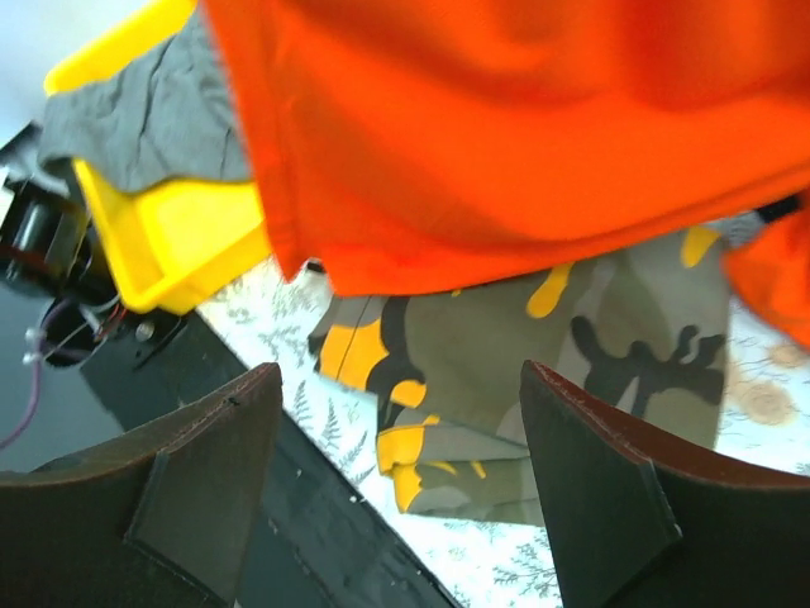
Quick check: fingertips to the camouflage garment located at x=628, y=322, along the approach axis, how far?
5.3 inches.
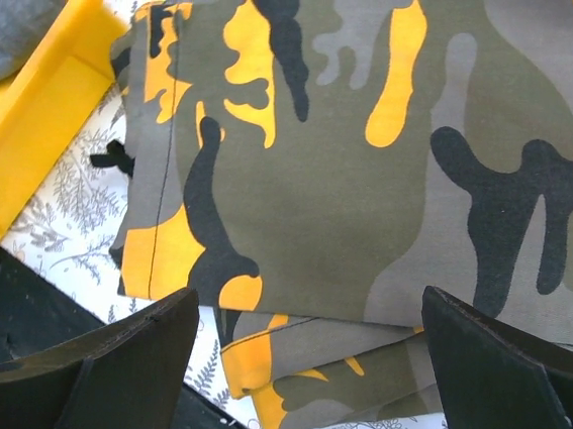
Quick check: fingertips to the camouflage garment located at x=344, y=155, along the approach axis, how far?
3.5 inches.
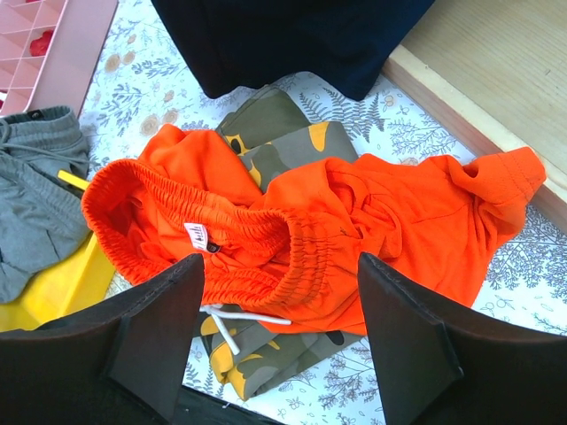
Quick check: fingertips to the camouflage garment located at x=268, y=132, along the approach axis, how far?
9.7 inches.
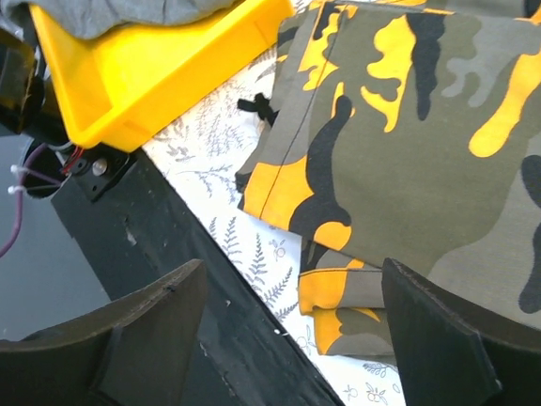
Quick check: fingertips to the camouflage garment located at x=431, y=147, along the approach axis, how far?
4.5 inches.
